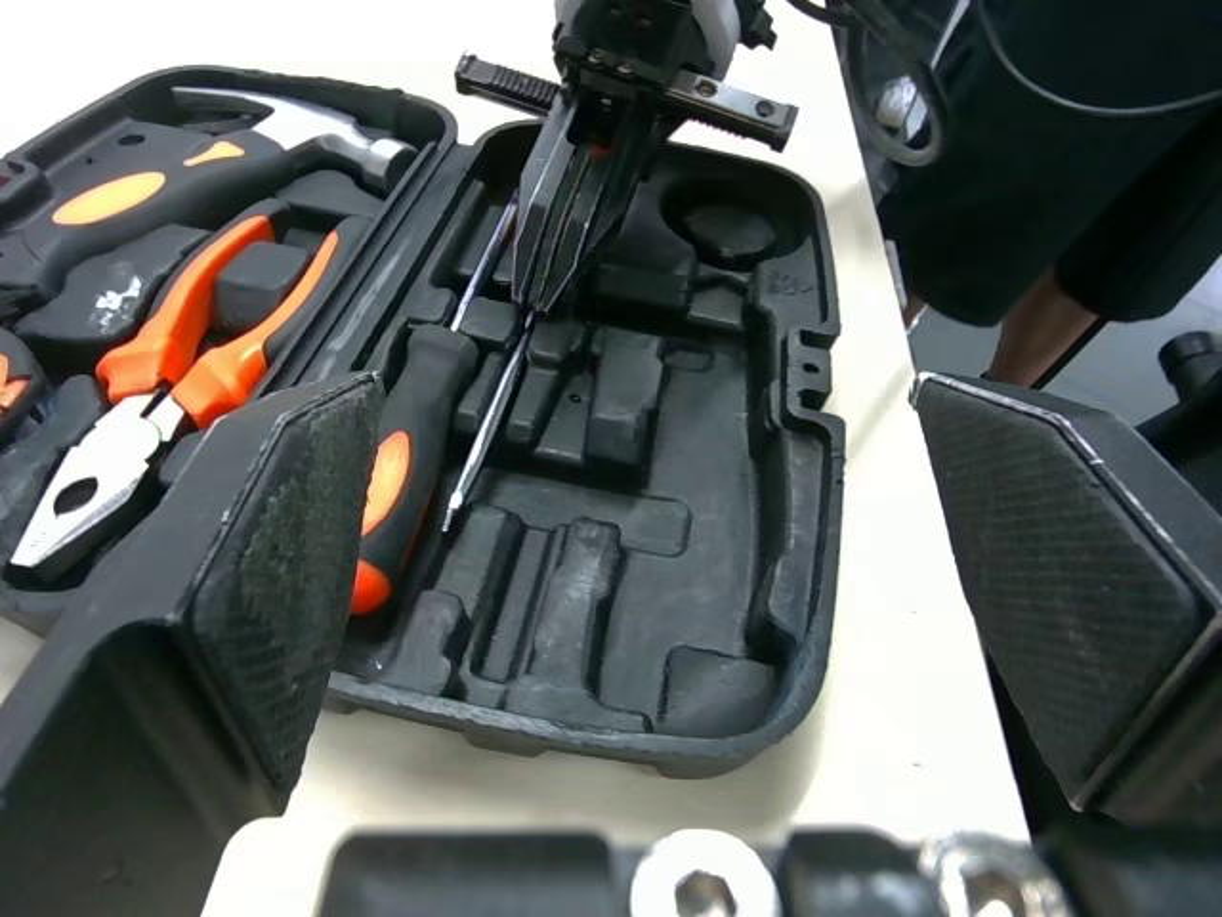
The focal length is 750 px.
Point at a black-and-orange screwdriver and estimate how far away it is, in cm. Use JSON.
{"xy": [443, 358], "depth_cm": 22.0}
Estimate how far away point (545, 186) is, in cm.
22.7
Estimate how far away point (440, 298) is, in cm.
24.0
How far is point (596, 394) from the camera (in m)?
0.223
